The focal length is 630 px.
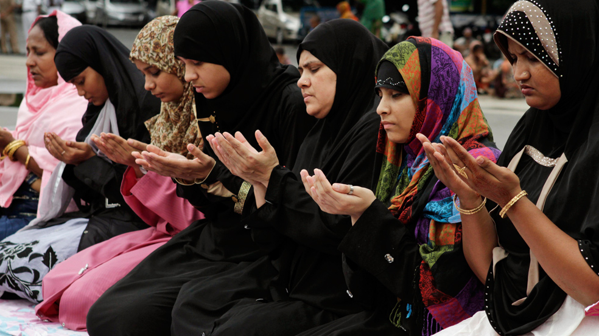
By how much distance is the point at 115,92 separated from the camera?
3.29 metres

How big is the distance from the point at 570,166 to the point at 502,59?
30.9 ft

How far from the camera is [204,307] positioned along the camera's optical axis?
93.1 inches

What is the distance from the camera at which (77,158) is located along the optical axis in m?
3.15

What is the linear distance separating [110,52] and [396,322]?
2183mm

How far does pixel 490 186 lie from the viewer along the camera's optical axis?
57.5 inches

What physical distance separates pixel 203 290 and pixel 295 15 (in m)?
15.6

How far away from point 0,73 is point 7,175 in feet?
29.6

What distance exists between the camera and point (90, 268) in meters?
2.96

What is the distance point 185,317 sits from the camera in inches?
92.6

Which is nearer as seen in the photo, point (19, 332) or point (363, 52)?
point (363, 52)

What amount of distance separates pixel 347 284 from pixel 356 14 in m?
9.65

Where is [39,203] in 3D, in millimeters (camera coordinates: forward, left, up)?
(3381, 1393, -193)

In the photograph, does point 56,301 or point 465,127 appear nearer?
point 465,127

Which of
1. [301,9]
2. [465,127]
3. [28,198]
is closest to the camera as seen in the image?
[465,127]

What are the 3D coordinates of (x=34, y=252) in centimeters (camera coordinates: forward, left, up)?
(313, 132, -42)

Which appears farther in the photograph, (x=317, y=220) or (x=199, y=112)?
(x=199, y=112)

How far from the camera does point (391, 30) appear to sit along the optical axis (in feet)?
45.8

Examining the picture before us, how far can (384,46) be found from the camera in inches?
96.4

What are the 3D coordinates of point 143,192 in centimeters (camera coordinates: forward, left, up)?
(296, 73, -12)

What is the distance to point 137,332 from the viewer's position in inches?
97.5

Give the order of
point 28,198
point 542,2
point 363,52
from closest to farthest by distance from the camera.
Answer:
point 542,2 < point 363,52 < point 28,198

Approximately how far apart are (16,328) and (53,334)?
232 millimetres
